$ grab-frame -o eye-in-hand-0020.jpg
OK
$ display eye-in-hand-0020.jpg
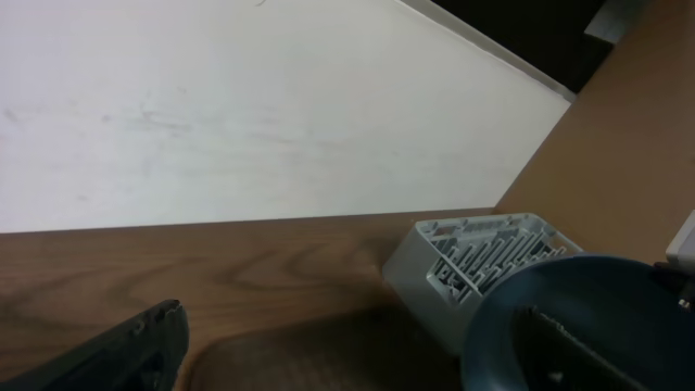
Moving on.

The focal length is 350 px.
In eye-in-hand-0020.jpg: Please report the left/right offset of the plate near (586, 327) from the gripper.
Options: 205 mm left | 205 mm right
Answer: 205 mm right
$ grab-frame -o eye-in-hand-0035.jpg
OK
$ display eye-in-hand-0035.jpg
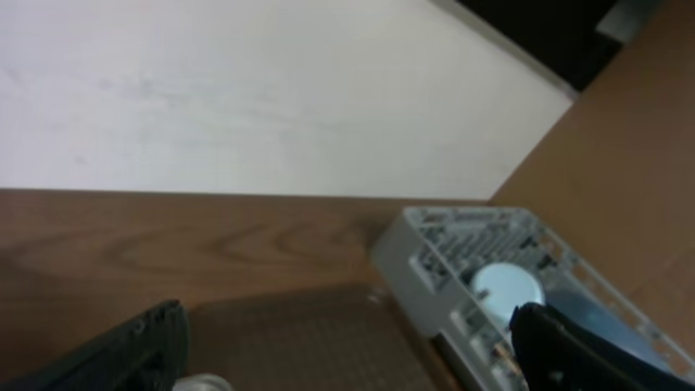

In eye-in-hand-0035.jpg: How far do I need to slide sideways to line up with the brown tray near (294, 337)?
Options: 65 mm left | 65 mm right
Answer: 65 mm left
